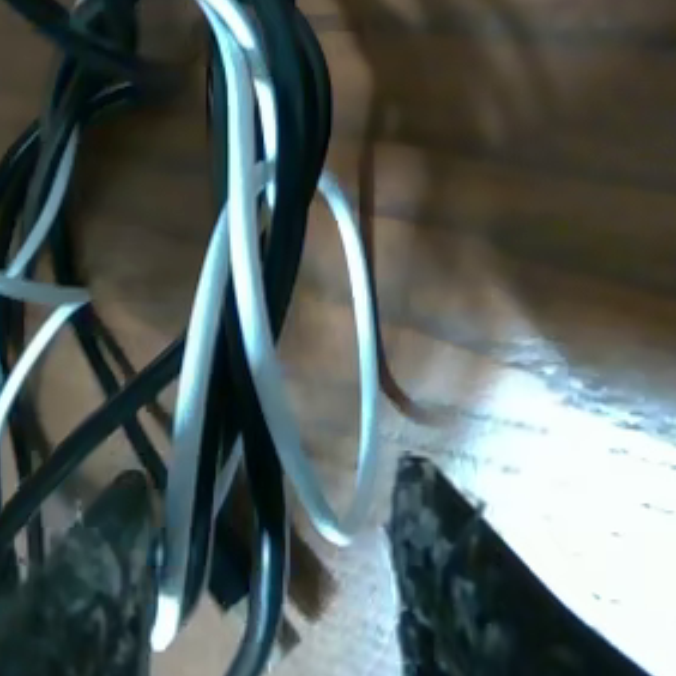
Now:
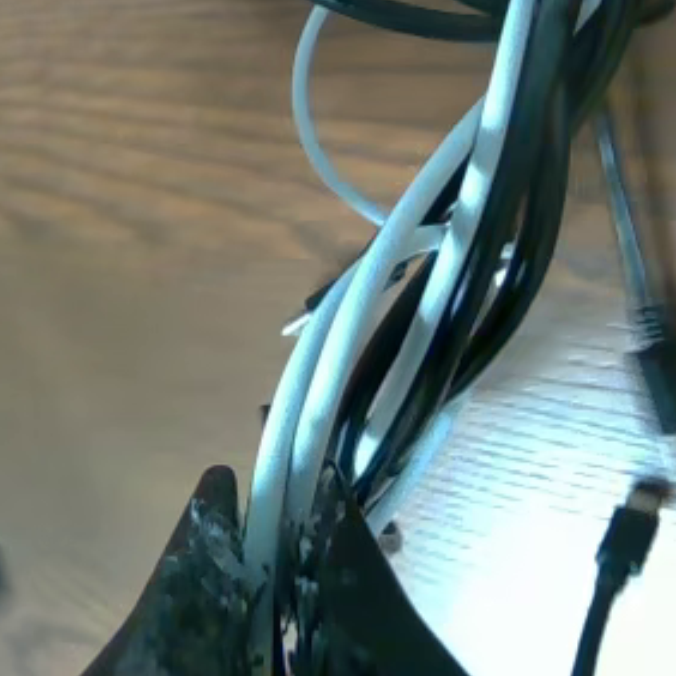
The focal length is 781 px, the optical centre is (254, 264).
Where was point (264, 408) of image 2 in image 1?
hidden
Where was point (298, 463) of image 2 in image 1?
moved
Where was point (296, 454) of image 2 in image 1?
moved
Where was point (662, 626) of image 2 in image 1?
out of view
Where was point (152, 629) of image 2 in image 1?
on the gripper
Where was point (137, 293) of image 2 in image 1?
out of view
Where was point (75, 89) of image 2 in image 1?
out of view
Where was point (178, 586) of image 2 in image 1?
on the gripper
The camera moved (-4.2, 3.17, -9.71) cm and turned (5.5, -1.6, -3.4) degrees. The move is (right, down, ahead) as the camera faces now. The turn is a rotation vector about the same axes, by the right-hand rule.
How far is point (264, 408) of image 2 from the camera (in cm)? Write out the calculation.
Same point in image 1: hidden, so can't triangulate
Depth ≈ 28.3 cm
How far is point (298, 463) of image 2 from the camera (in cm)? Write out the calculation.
Same point in image 1: it moved, so can't triangulate
Depth ≈ 8.9 cm
